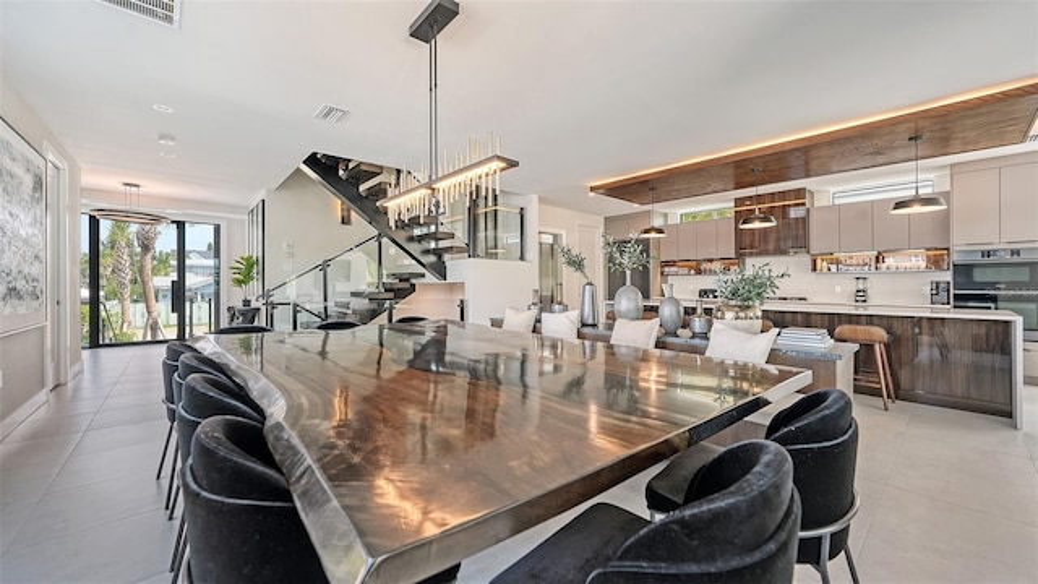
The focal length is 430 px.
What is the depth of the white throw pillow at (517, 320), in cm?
405.9
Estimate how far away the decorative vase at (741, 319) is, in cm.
306.6
